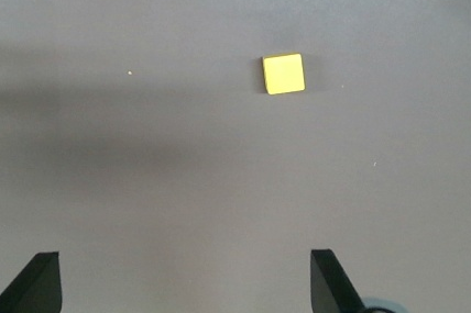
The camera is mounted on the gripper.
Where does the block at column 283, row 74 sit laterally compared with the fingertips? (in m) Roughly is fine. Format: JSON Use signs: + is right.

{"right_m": 0.11}

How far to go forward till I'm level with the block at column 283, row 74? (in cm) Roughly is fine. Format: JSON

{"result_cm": 42}

